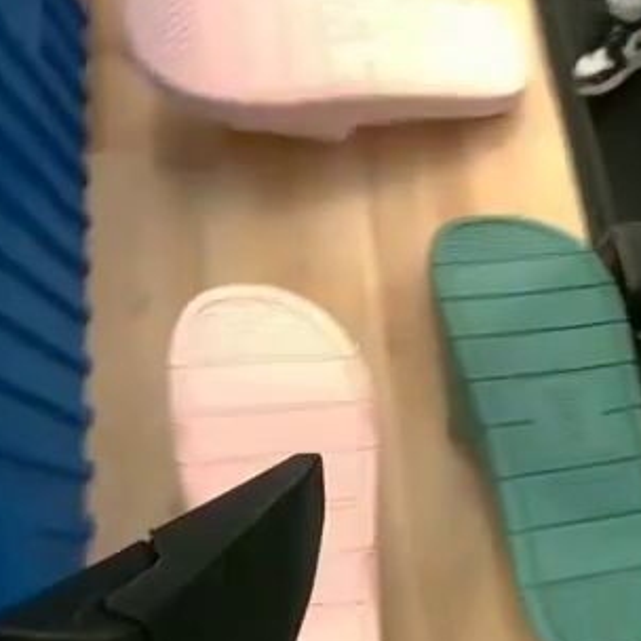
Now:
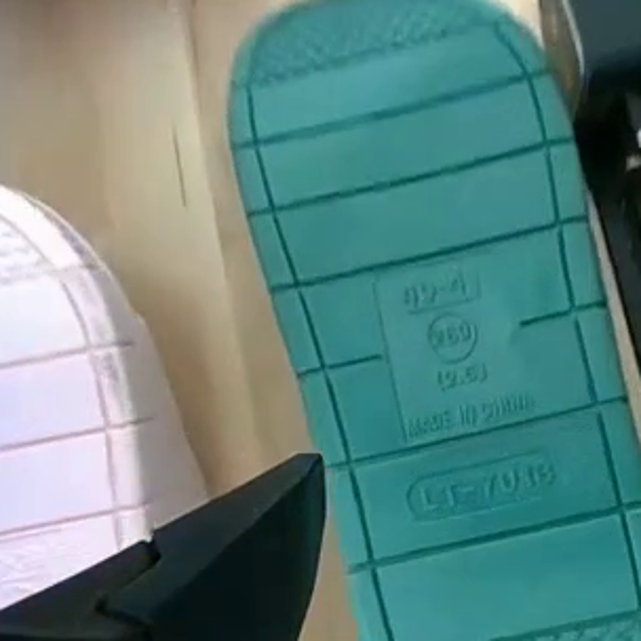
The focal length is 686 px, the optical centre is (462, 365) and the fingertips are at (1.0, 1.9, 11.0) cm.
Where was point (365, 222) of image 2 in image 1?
[519, 350]
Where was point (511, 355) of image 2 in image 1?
[598, 428]
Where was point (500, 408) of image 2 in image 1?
[593, 454]
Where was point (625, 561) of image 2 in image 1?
out of view
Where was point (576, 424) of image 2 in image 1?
[631, 465]
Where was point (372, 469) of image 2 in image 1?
[528, 480]
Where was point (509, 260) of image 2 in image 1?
[597, 379]
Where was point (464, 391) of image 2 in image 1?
[575, 444]
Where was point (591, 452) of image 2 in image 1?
[638, 480]
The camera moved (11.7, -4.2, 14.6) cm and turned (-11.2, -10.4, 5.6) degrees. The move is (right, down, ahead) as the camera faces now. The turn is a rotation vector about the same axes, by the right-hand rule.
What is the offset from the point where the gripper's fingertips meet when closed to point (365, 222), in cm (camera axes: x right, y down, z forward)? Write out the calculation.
In image 1: (519, 350)
Lens distortion: small
Without the rotation = (519, 350) rotated by (11.2, 10.4, -5.6) degrees = (642, 198)
Parallax in x = 642 − 365 = 277 px
Pixels from centre = 642 − 462 = 180 px
Depth = (focal length × move right − pixels from centre × move ahead) ÷ parallax = (686 × 11.7 − 180 × 14.6) ÷ 277 = (8026.2 − 2628) ÷ 277 = 5398.2 ÷ 277 = 19.5 cm
Right of the camera = (x − centre x) × depth ÷ focal length = (365 − 462) × 19.5 ÷ 686 = -2.8 cm
Down from the camera = (y − centre y) × depth ÷ focal length = (222 − 365) × 19.5 ÷ 686 = -4.1 cm
Offset = (right, down, depth) − fingertips = (-2.8, -4.1, 19.5) − (1.0, 1.9, 11.0) = (-3.8, -6.0, 8.5) cm
Between the fingers? no
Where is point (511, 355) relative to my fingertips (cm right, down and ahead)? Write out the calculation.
In image 1: (598, 428)
Lens distortion: small
Without the rotation = (598, 428) rotated by (11.2, 10.4, -5.6) degrees = (734, 272)
Parallax in x = 734 − 511 = 223 px
Pixels from centre = 734 − 462 = 272 px
Depth = (focal length × move right − pixels from centre × move ahead) ÷ parallax = (686 × 11.7 − 272 × 14.6) ÷ 223 = (8026.2 − 3971.2) ÷ 223 = 4055 ÷ 223 = 18.2 cm
Right of the camera = (x − centre x) × depth ÷ focal length = (511 − 462) × 18.2 ÷ 686 = 1.3 cm
Down from the camera = (y − centre y) × depth ÷ focal length = (355 − 365) × 18.2 ÷ 686 = -0.3 cm
Offset = (right, down, depth) − fingertips = (1.3, -0.3, 18.2) − (1.0, 1.9, 11.0) = (0.3, -2.2, 7.2) cm
Between the fingers? no
